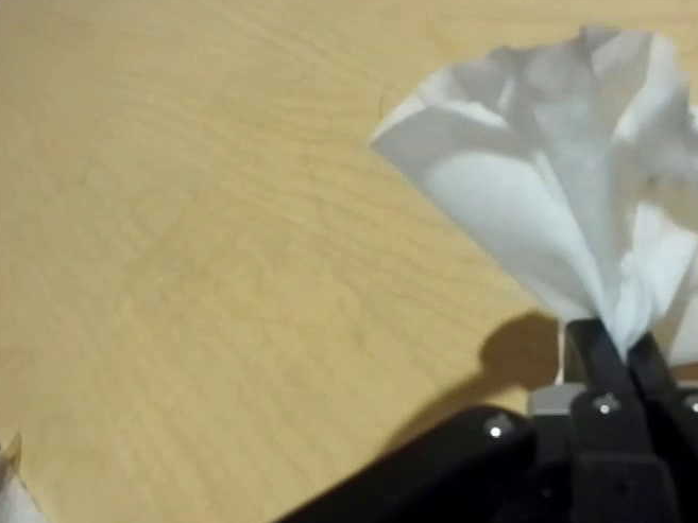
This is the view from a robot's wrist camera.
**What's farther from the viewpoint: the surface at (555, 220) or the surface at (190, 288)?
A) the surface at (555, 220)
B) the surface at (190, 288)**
B

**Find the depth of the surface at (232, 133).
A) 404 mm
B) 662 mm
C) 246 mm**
A

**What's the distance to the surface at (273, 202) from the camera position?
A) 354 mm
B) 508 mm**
A

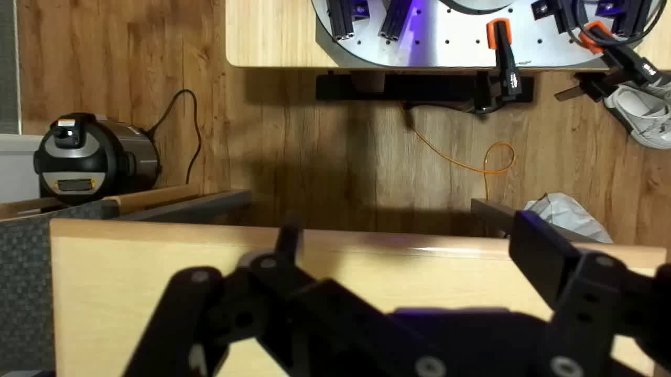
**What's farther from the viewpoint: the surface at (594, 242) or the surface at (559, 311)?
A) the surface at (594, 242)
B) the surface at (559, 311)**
A

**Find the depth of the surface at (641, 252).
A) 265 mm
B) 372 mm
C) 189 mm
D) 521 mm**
D

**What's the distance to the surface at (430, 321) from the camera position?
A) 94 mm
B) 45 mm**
A

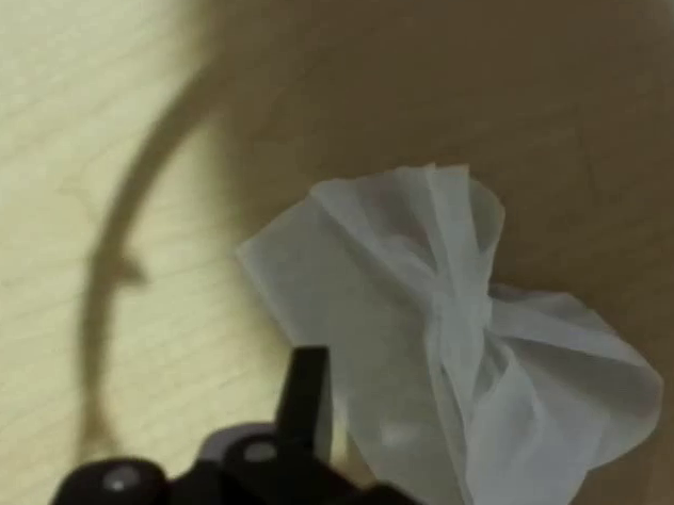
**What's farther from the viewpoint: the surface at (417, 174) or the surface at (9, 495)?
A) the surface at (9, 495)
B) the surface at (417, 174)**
A

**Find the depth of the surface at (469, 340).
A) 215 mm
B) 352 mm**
A

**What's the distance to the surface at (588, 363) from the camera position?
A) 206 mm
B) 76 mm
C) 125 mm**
A

